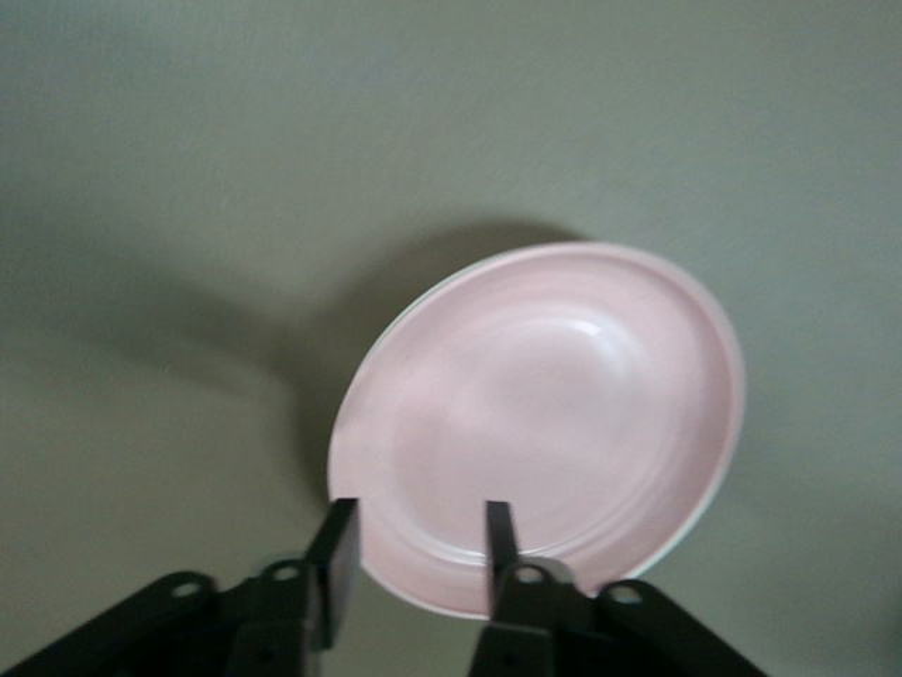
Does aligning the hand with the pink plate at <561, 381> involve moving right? yep
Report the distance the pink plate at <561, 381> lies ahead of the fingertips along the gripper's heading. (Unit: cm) about 10.2 cm
